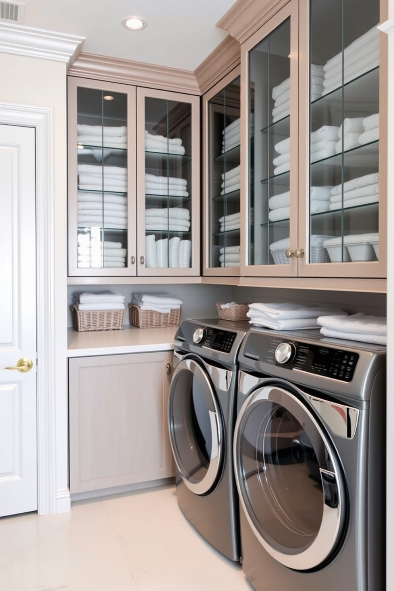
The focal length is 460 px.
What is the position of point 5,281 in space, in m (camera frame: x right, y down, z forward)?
(-0.96, -0.07, 2.29)

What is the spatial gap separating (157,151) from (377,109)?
5.36 feet

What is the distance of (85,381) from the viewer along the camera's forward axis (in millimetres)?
2412

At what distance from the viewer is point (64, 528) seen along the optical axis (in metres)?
2.22

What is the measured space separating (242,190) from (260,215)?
215 millimetres

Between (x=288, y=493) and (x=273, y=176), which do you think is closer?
(x=288, y=493)

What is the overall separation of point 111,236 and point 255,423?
152cm

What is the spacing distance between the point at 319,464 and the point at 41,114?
6.71 ft

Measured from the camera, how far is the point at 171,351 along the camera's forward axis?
257 centimetres

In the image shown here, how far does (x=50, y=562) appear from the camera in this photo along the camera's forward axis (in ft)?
6.42

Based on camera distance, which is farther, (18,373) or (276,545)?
(18,373)

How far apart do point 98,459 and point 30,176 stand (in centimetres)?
152

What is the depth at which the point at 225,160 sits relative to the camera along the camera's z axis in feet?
8.63

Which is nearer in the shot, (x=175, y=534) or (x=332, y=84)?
(x=332, y=84)

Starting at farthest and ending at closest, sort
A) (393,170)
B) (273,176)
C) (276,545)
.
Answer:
(273,176), (276,545), (393,170)

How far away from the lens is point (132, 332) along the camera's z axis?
2910 millimetres

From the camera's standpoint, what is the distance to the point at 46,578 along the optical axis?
72.8 inches

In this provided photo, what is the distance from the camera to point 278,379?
5.13 feet

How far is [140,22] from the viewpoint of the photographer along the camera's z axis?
219cm

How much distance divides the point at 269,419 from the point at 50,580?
112 cm

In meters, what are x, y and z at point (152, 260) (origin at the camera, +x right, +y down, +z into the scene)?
(-0.28, -0.22, 2.85)

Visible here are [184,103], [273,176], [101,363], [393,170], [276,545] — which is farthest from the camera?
[184,103]

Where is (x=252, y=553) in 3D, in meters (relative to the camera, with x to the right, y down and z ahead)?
(0.21, 0.98, 1.74)
